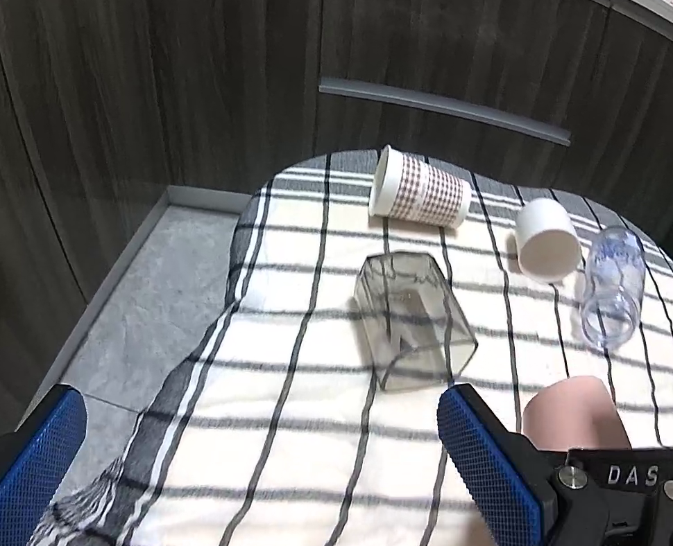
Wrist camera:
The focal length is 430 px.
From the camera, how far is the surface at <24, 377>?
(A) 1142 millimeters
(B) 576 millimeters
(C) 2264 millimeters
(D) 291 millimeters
B

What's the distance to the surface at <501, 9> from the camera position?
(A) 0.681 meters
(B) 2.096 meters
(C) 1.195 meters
A

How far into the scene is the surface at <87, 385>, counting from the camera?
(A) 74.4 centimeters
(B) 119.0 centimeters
A

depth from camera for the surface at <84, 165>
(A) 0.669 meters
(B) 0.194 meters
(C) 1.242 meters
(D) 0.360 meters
A

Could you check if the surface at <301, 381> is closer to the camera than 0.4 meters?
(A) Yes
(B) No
A

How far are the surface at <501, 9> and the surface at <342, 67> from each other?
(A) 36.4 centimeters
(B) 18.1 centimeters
A

